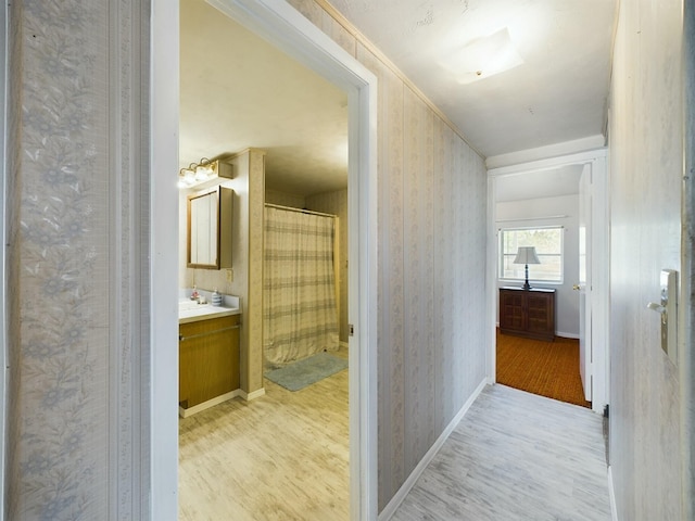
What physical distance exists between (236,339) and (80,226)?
2370 millimetres

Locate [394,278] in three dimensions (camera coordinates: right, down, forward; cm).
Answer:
(25, 9, 150)

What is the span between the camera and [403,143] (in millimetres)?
1582

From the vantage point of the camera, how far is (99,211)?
60 centimetres

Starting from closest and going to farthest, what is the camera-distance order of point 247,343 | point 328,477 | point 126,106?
point 126,106
point 328,477
point 247,343

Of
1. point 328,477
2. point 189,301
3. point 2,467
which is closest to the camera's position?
point 2,467

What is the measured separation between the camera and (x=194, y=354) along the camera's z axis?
2.40 meters

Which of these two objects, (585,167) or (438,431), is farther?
(585,167)

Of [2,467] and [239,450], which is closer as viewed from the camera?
[2,467]

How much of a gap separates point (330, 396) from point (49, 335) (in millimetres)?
2462

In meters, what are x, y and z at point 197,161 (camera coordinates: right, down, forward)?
(-1.60, -1.06, 3.01)

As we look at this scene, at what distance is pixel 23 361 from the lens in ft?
1.69

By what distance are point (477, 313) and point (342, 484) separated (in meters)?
1.82

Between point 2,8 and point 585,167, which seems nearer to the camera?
point 2,8

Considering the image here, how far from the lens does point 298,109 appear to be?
6.59ft

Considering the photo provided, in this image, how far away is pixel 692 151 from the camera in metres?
0.35

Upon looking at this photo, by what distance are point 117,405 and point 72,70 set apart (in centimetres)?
70

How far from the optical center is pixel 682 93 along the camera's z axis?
1.30 ft

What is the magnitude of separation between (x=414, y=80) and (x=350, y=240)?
106 centimetres

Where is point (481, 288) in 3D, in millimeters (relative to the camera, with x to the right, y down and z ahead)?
(1327, 274, 2805)

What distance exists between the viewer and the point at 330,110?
202 cm

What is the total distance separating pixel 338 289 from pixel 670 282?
3953 millimetres

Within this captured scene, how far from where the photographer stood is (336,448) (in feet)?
6.40
